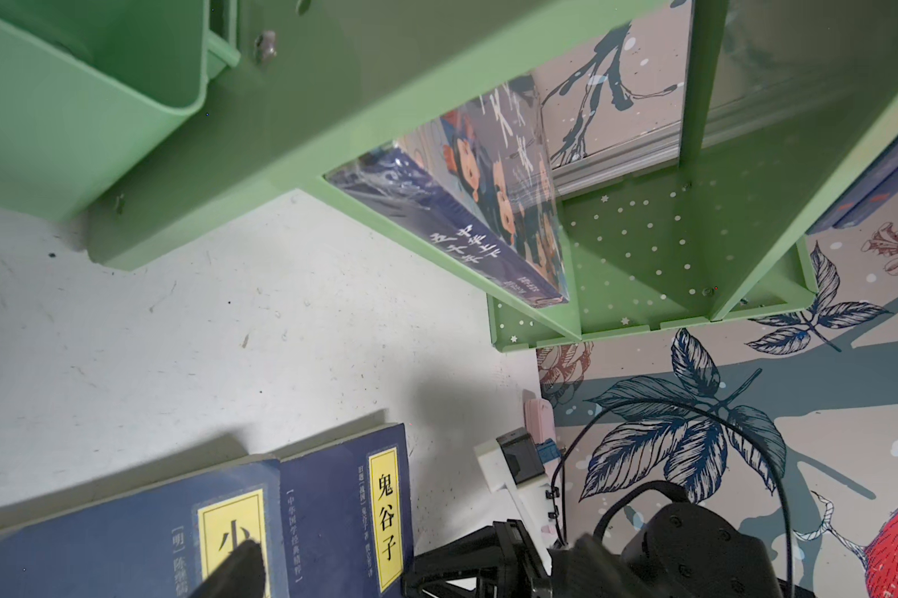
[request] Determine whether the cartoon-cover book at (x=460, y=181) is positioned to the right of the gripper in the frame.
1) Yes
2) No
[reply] 1
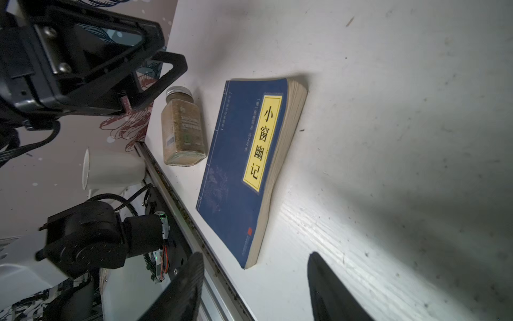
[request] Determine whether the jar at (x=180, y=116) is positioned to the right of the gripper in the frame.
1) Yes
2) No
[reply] 2
